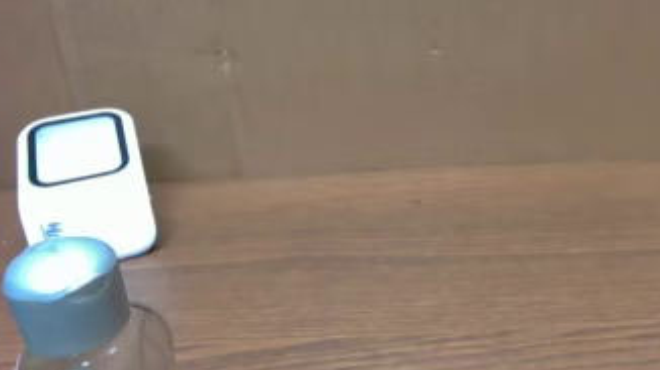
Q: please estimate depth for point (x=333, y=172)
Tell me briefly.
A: Maybe 65.0 cm.
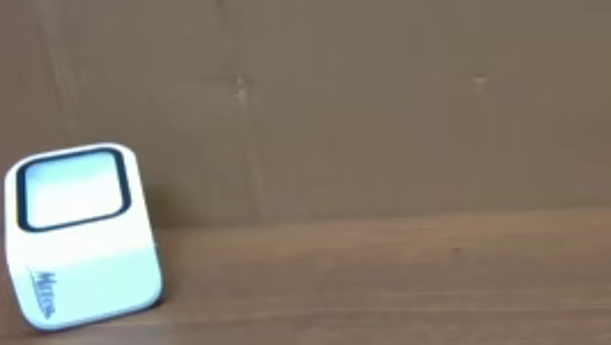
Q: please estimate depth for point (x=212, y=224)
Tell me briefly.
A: Maybe 68.2 cm.
